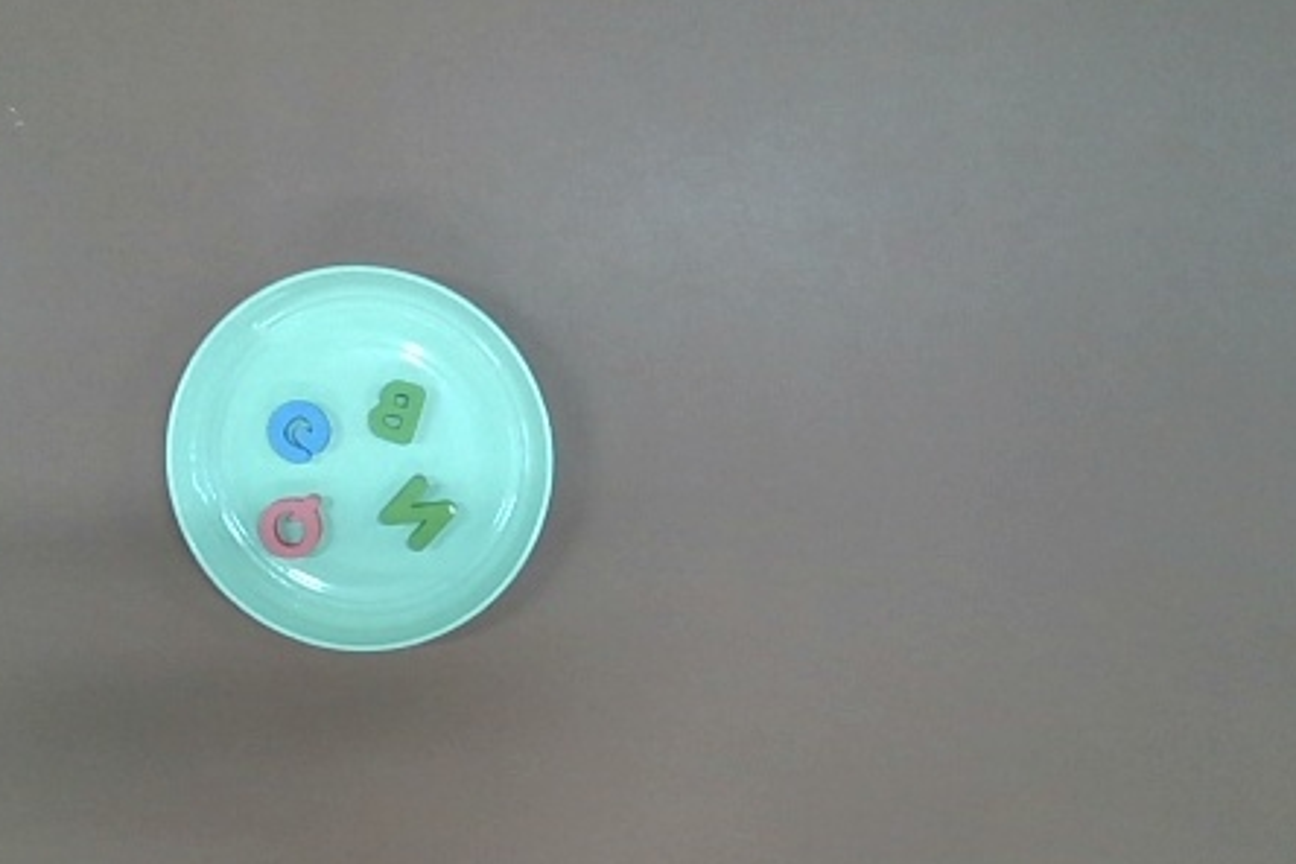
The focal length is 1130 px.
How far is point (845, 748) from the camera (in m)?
0.624
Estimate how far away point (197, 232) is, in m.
0.584
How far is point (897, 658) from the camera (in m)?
0.616
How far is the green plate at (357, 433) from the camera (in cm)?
57.8
